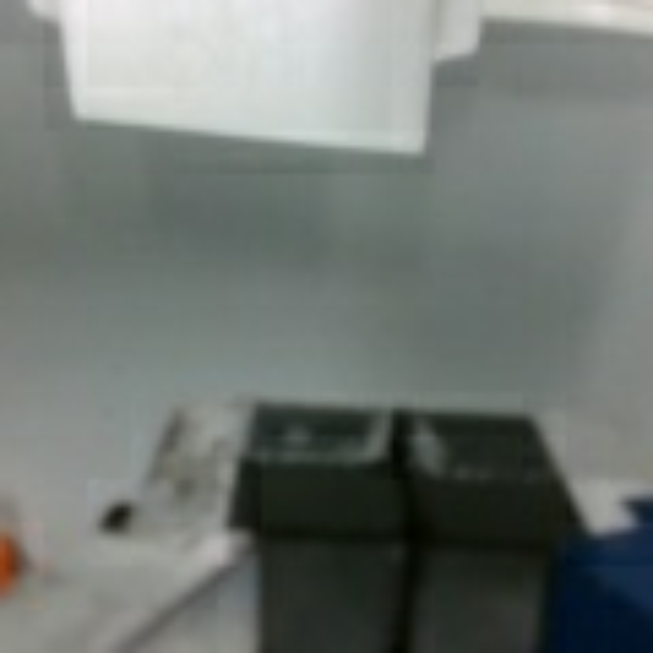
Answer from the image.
<question>I need to know: is the spot at pixel (78, 193) over 9.6 centimeters from the camera? Return a boolean.</question>
<answer>true</answer>
<question>Let me know the depth of the spot at pixel (492, 160). Round it.</question>
<answer>13 centimeters</answer>
<question>Estimate depth: the spot at pixel (633, 258). Round it.</question>
<answer>14 centimeters</answer>
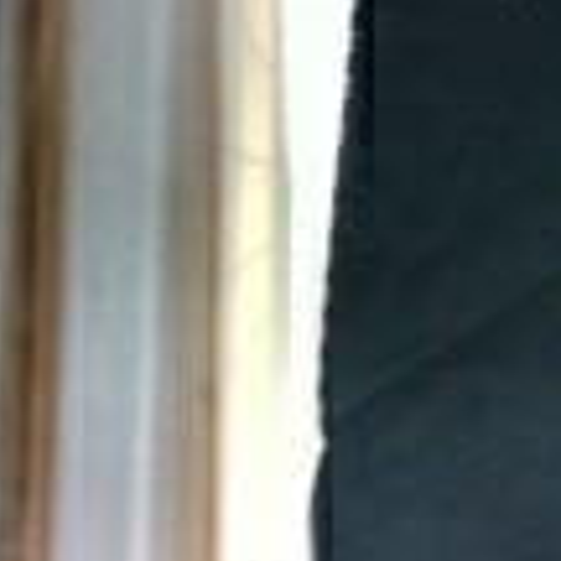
<question>I need to know: is the spot at pixel (480, 75) over 90 centimeters from the camera? Return a boolean.</question>
<answer>false</answer>
<question>Let me know the depth of the spot at pixel (371, 340). Round it.</question>
<answer>51 centimeters</answer>
<question>Estimate depth: the spot at pixel (444, 355). Round it.</question>
<answer>50 centimeters</answer>
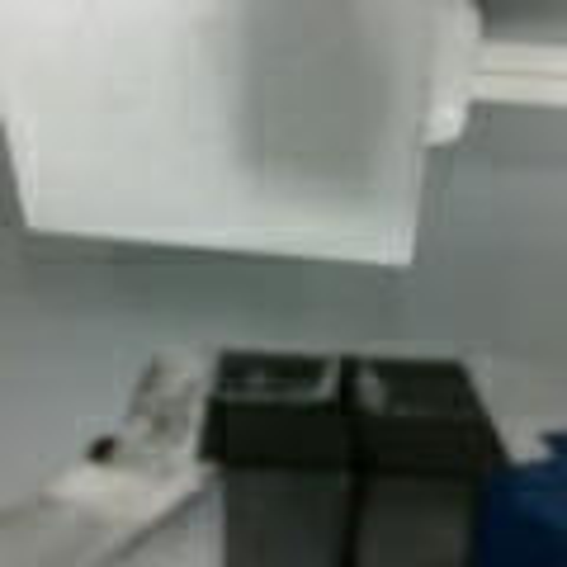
<question>I need to know: is the spot at pixel (252, 16) over 20 centimeters from the camera? Return a boolean.</question>
<answer>false</answer>
<question>Let me know the depth of the spot at pixel (342, 7). Round it.</question>
<answer>7 centimeters</answer>
<question>Estimate depth: the spot at pixel (285, 219). Round it.</question>
<answer>8 centimeters</answer>
